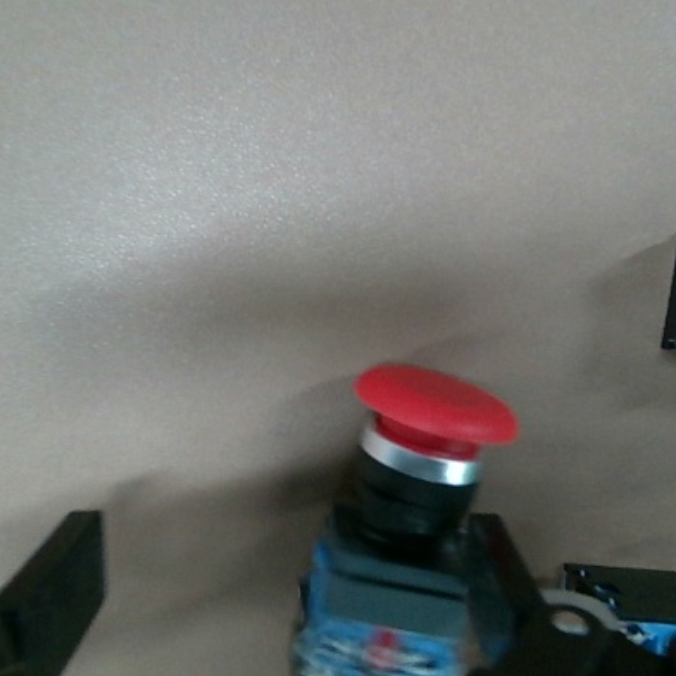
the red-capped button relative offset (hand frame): 3.4 centimeters to the right, then 3.4 centimeters up, then 1.6 centimeters back
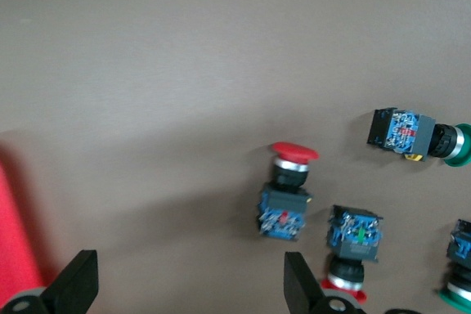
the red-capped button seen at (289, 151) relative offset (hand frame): 7.3 centimeters to the right, then 4.3 centimeters up, then 9.6 centimeters forward
